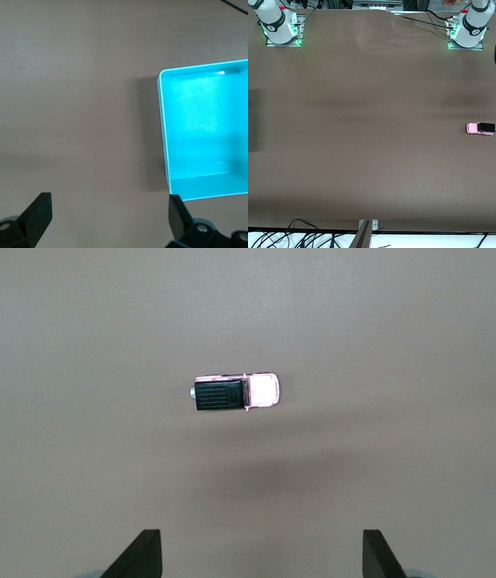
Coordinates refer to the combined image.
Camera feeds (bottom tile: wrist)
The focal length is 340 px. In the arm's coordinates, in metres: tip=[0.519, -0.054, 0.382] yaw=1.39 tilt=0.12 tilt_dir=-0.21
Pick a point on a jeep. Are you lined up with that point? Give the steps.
Jeep: at (236, 392)
Spot straight below the gripper: (278, 394)
Error right in the picture ≈ -0.060 m
Error up in the picture ≈ 0.011 m
Picture right, in the arm's axes = (cos(yaw), sin(yaw)) = (cos(1.39), sin(1.39)) = (0.180, 0.984)
Picture up, in the arm's axes = (-sin(yaw), cos(yaw)) = (-0.984, 0.180)
Move = error right × picture right + error up × picture up = -0.060 × (0.180, 0.984) + 0.011 × (-0.984, 0.180) = (-0.022, -0.057) m
Target = tip + move = (0.519, -0.054) + (-0.022, -0.057) = (0.497, -0.111) m
Length of the move = √((-0.022)² + (-0.057)²) = 0.061 m
Lined up (within 0.02 m)? 0.061 ≥ 0.02, so no
